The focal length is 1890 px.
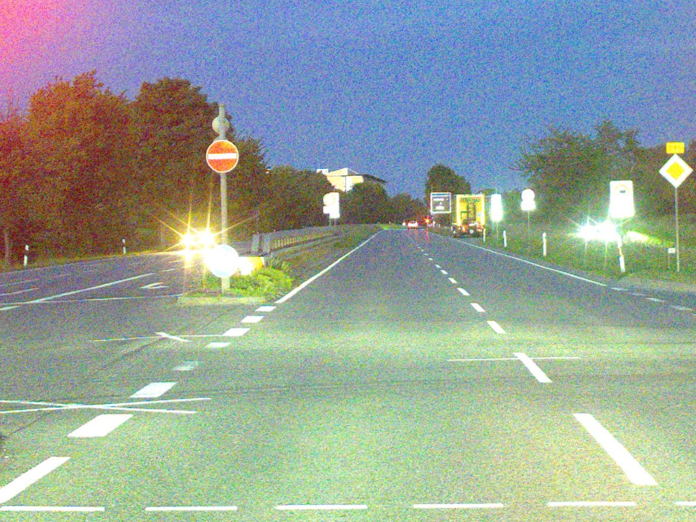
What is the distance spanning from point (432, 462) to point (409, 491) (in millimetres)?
1245

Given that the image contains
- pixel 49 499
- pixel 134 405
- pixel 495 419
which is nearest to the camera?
pixel 49 499

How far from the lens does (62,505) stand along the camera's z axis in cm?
1020

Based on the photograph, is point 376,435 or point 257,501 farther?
point 376,435

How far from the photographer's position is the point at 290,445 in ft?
42.6

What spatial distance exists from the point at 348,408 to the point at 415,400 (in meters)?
0.94

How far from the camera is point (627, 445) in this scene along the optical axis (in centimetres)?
1281

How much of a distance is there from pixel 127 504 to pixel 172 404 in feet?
18.4

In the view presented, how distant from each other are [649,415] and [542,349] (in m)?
7.79

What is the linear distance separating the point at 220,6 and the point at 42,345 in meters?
12.6

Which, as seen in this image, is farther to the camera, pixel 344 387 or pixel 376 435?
pixel 344 387

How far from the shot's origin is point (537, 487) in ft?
35.3

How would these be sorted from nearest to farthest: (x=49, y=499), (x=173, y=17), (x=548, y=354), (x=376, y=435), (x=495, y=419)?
(x=49, y=499) → (x=376, y=435) → (x=495, y=419) → (x=548, y=354) → (x=173, y=17)

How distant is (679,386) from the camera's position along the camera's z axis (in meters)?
17.6

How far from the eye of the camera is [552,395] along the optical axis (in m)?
16.5

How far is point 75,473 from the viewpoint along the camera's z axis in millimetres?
11453

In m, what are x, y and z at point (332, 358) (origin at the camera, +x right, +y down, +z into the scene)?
(-0.17, 1.08, 21.08)

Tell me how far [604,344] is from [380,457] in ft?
38.3

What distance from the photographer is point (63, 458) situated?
12.2 m

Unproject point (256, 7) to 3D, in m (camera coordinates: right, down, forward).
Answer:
(-1.69, -4.65, 35.00)

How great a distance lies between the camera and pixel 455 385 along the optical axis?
58.1 ft

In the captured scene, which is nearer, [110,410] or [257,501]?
[257,501]

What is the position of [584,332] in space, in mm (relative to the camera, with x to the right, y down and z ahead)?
(3228, 975, 25832)
